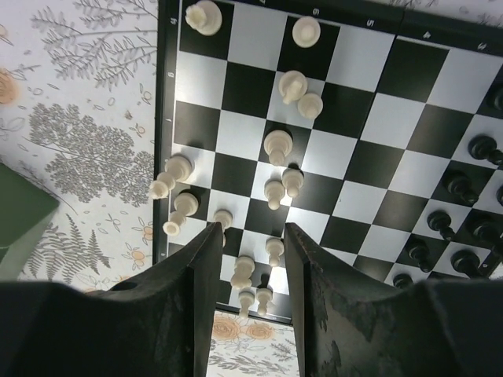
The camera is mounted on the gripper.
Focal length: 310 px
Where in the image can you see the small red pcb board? I can't spot any small red pcb board.
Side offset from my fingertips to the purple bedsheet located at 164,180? I can't see the purple bedsheet here.
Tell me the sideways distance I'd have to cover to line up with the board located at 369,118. Roughly 3.0 in right for the board located at 369,118.
